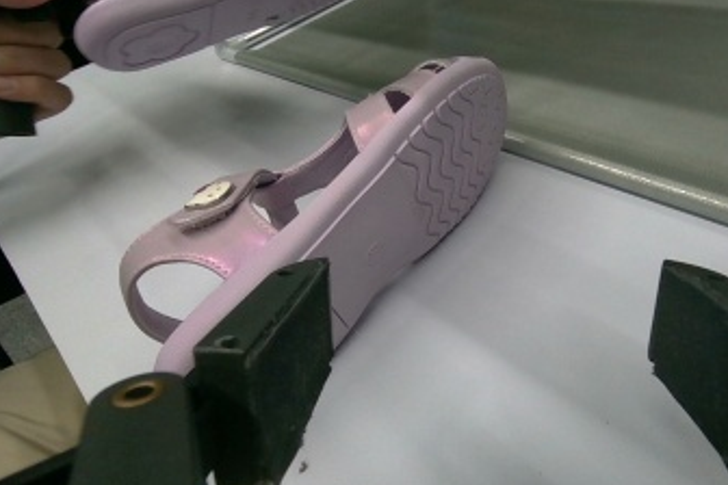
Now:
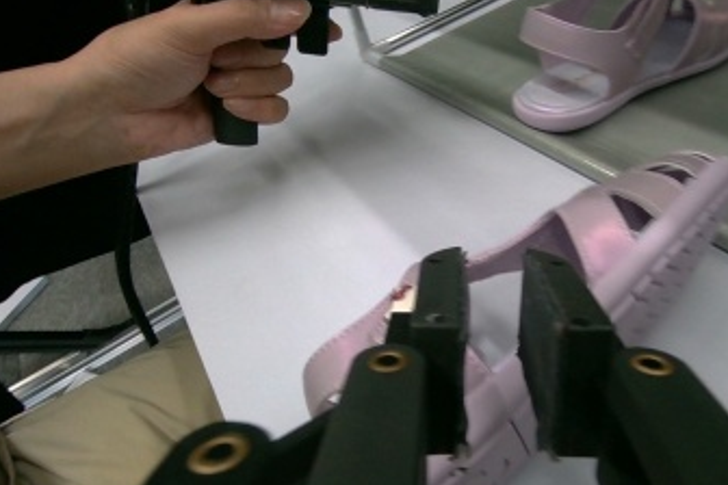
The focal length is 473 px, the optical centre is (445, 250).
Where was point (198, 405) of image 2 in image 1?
[68, 408]
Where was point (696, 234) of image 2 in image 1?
[446, 107]
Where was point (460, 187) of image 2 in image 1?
[306, 146]
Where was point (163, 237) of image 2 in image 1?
[6, 236]
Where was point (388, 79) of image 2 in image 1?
[246, 71]
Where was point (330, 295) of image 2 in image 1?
hidden
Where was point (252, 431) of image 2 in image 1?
on the gripper
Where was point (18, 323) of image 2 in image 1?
out of view
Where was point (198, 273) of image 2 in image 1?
[45, 259]
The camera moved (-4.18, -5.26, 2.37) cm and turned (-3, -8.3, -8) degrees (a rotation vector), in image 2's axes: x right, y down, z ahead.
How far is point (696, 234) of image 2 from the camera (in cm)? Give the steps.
Match in image 1: (446, 107)
Lens distortion: small
With the camera's turn undone = (446, 107) rotated by (3, 8.3, 8) degrees = (538, 84)
Shift in x = 538 - 696 = -158 px
Pixels from centre = 538 - 445 = 93 px
Depth = (focal length · move right - pixels from centre · move ahead) / shift = (473 · (-4.18) - 93 · 2.37) / (-158) = (-1977.14 - 220.41) / (-158) = -2197.55 / (-158) = 13.9 cm
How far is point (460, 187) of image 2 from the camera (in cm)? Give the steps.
Match in image 1: (306, 146)
Lens distortion: small
With the camera's turn undone = (306, 146) rotated by (3, 8.3, 8) degrees = (393, 110)
Shift in y = 110 - 187 = -77 px
Pixels from centre = 110 - 250 = -140 px
Depth = (focal length · move down - pixels from centre · move ahead) / shift = (473 · (-5.26) - (-140) · 2.37) / (-77) = (-2487.98 - (-331.8)) / (-77) = -2156.18 / (-77) = 28.0 cm
